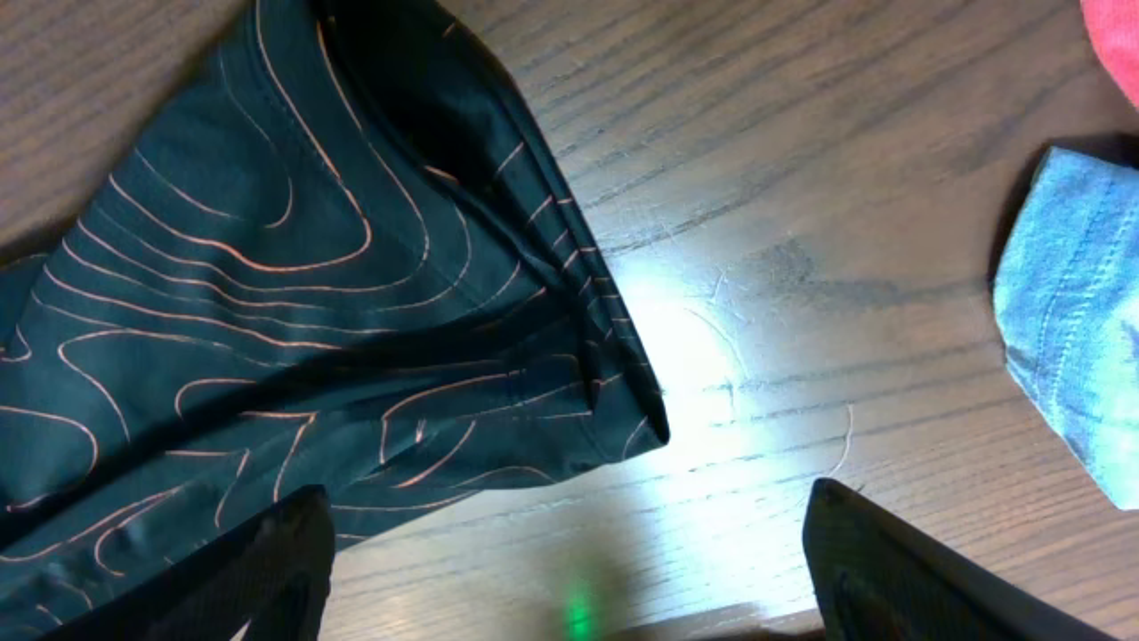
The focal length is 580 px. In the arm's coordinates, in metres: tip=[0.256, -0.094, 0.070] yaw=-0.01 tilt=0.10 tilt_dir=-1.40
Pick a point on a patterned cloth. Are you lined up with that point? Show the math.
Patterned cloth: at (317, 310)
Spot straight below the gripper: (560, 300)
Gap right in the image ≈ -0.069 m
Gap up in the image ≈ -0.003 m
Image right, in the arm's axes = (cos(yaw), sin(yaw)) = (cos(-0.01), sin(-0.01)) = (1.000, -0.010)
Image up, in the arm's axes = (-sin(yaw), cos(yaw)) = (0.010, 1.000)
Move = gap right × image right + gap up × image up = -0.069 × (1.000, -0.010) + (-0.003) × (0.010, 1.000) = (-0.069, -0.002) m
New position = tip + move = (0.256, -0.094) + (-0.069, -0.002) = (0.187, -0.096) m
Length of the move = √((-0.069)² + (-0.002)²) = 0.069 m
Lined up (within 0.02 m)? 0.069 ≥ 0.02, so no
